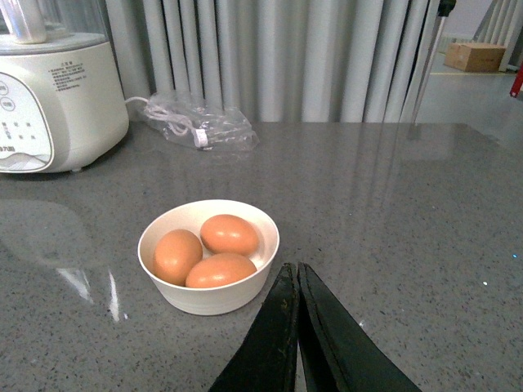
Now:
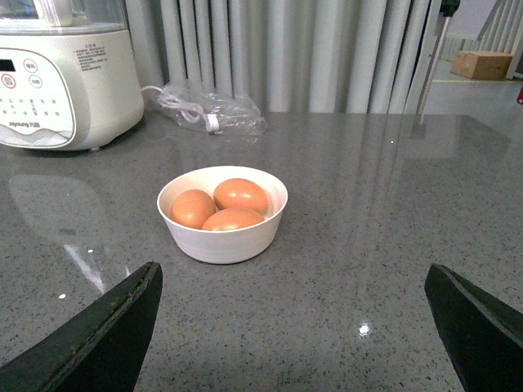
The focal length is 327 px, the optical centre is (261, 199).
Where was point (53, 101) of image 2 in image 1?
[28, 124]
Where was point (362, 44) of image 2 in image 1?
[356, 51]
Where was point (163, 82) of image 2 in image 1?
[150, 92]
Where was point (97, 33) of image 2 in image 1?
[74, 49]
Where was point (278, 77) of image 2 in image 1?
[269, 86]
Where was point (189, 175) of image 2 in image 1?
[174, 211]
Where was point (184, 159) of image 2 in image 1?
[171, 181]
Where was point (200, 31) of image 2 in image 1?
[187, 39]
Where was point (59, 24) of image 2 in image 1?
[31, 41]
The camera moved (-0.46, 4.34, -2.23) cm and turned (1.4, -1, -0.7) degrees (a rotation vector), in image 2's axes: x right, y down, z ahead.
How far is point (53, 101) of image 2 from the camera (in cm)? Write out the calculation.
Same point in image 1: (28, 124)
Lens distortion: small
With the camera's turn undone = (28, 124) rotated by (-1.4, 1, 0.7) degrees = (39, 130)
Disparity in y = 130 - 101 = 29 px
Pixels from centre = 130 - 199 = -69 px
Depth = (focal length * move down - pixels from centre * move ahead) / disparity = (327 * 4.34 - (-69) * (-2.23)) / 29 = (1419.18 - 153.87) / 29 = 1265.31 / 29 = 43.6 cm
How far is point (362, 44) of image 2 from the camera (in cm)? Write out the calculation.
Same point in image 1: (356, 51)
Lens distortion: small
With the camera's turn undone = (356, 51) rotated by (-1.4, 1, 0.7) degrees = (363, 61)
Disparity in y = 61 - 44 = 17 px
Pixels from centre = 61 - 199 = -138 px
Depth = (focal length * move down - pixels from centre * move ahead) / disparity = (327 * 4.34 - (-138) * (-2.23)) / 17 = (1419.18 - 307.74) / 17 = 1111.44 / 17 = 65.4 cm
